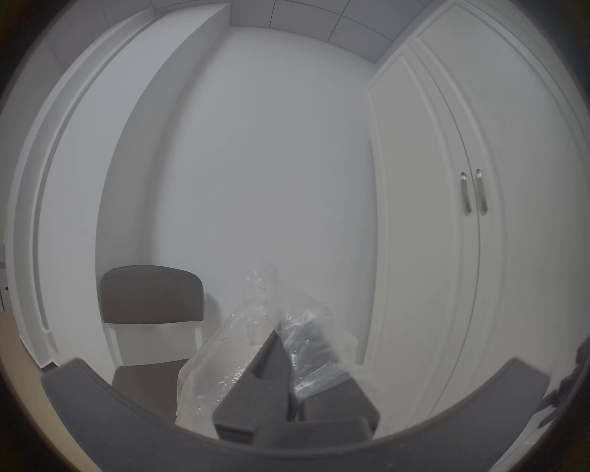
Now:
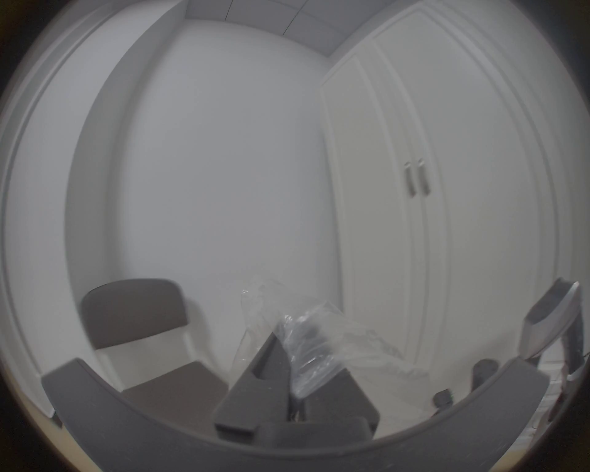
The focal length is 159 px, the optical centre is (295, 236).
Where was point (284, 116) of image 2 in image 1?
[328, 120]
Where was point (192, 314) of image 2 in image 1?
[207, 310]
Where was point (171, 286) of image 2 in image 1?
[191, 278]
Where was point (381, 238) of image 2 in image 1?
[426, 260]
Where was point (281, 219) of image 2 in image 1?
[316, 227]
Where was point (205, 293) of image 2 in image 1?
[226, 291]
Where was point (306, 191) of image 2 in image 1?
[346, 200]
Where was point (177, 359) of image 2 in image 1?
[186, 349]
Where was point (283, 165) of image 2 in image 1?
[324, 171]
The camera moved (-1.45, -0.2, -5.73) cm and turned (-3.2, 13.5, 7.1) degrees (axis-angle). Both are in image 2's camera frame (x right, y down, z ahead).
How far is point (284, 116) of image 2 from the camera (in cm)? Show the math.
Match in image 1: (328, 120)
Lens distortion: too large to triangulate
Depth ≈ 89.8 cm
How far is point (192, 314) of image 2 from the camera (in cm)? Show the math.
Match in image 1: (207, 310)
Lens distortion: too large to triangulate
Depth ≈ 60.0 cm
